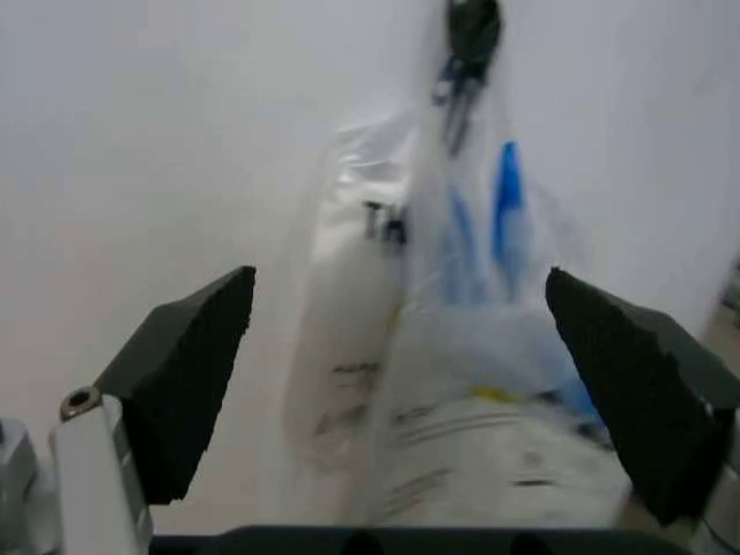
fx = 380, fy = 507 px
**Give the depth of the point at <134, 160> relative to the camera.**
around 14.3 inches

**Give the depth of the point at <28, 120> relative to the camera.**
around 13.3 inches

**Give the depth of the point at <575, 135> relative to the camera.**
around 17.4 inches

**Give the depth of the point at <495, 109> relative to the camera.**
around 16.0 inches

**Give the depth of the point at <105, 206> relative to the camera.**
around 14.5 inches

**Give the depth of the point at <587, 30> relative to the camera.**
around 16.2 inches

